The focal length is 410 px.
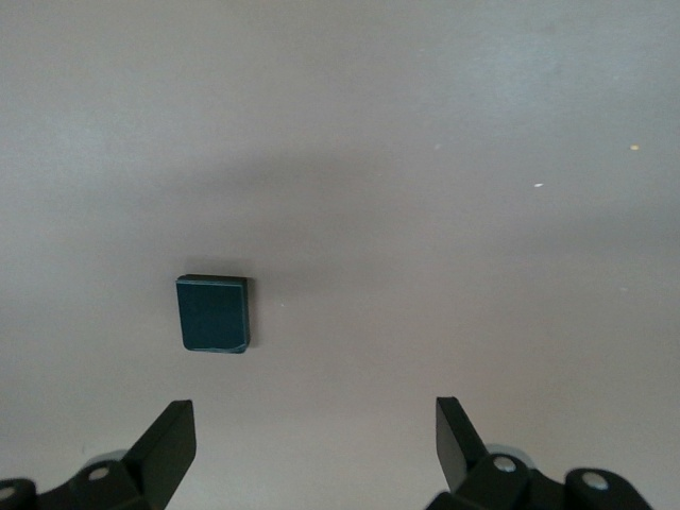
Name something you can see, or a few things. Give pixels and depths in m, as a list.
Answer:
- phone [215, 312]: 0.432 m

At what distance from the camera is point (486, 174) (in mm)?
378

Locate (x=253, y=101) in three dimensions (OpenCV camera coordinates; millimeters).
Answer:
(-82, -143, 377)

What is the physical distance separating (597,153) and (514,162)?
0.07 m

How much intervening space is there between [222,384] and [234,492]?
16.8 cm

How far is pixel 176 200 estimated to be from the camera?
41.5 cm

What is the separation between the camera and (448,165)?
1.242ft

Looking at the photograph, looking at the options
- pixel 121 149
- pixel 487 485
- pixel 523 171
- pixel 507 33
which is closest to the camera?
pixel 487 485

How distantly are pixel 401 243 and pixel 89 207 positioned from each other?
1.064ft

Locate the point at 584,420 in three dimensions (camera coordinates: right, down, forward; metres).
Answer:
(0.267, 0.181, 0.449)

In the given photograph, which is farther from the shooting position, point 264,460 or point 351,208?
point 264,460

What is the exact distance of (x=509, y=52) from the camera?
345 mm

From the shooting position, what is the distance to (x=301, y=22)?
0.35m

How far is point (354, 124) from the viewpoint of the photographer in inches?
14.78

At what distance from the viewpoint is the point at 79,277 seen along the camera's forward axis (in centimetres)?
45.4

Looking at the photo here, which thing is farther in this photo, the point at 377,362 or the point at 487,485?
the point at 377,362

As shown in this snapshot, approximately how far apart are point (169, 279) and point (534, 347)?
1.298 ft

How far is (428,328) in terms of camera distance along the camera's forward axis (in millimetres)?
433
